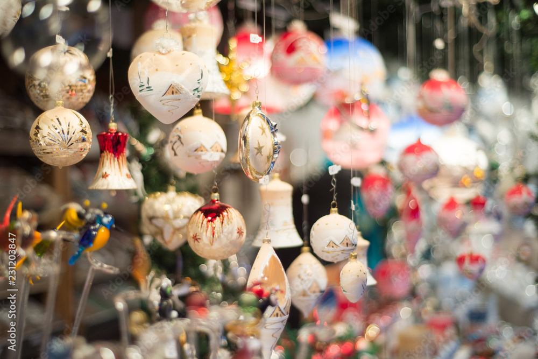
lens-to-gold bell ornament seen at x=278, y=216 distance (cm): 95.3
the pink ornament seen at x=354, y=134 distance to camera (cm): 110.3
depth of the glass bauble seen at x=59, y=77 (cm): 83.0
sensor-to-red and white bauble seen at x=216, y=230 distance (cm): 82.2
